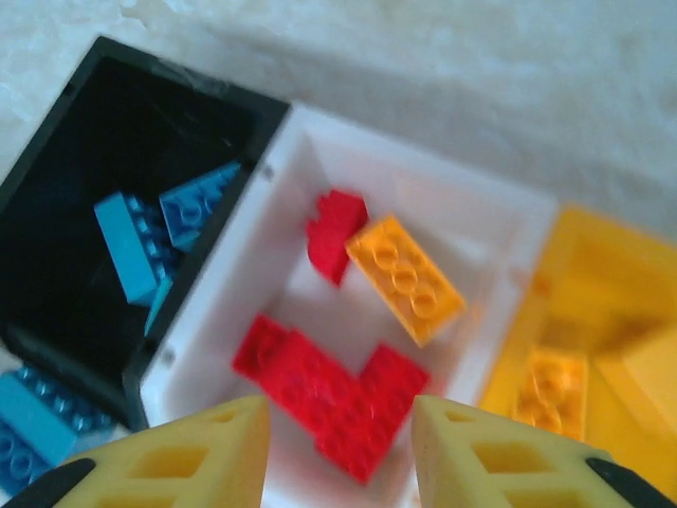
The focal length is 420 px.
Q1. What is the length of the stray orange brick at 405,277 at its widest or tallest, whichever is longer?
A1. 65 millimetres

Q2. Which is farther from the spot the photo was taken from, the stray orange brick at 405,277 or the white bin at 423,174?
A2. the stray orange brick

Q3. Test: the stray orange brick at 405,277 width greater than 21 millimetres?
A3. yes

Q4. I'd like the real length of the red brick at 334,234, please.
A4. 45 millimetres

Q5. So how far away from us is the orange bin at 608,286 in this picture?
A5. 188 millimetres

